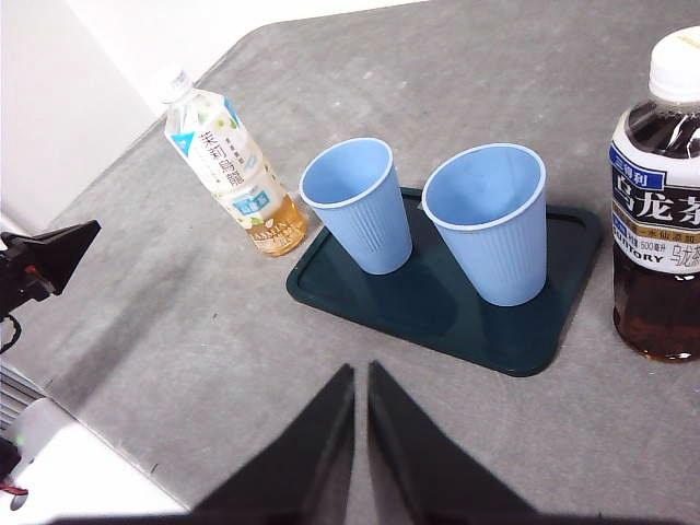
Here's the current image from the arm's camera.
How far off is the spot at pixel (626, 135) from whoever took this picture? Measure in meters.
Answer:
0.230 meters
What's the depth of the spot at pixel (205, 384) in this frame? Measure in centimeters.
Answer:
46.6 centimeters
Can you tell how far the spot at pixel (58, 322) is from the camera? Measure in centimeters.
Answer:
62.5 centimeters
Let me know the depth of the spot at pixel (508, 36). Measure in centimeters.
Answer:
64.6 centimeters
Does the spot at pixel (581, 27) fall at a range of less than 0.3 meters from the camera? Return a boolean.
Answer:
false
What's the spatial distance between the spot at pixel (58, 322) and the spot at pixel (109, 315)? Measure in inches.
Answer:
3.5 inches
